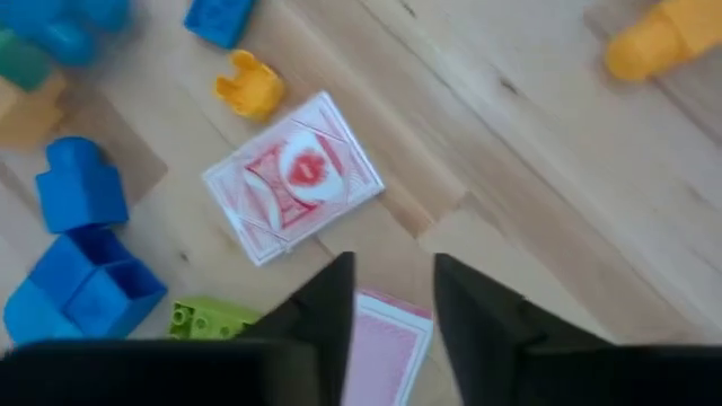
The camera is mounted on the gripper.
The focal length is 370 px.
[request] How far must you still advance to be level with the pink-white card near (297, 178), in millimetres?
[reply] In the pointing direction, the distance still to close between the jaws and the pink-white card near (297, 178) is 110 millimetres.
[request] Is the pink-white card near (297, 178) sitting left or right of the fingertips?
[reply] With the gripper as reference, the pink-white card near (297, 178) sits to the left.
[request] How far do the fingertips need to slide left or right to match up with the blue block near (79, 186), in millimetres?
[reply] The side offset from the fingertips to the blue block near (79, 186) works out to 183 millimetres to the left.
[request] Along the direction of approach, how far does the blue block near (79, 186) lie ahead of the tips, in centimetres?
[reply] Looking down the gripper's axis, the fingertips are behind the blue block near (79, 186) by 11.5 centimetres.
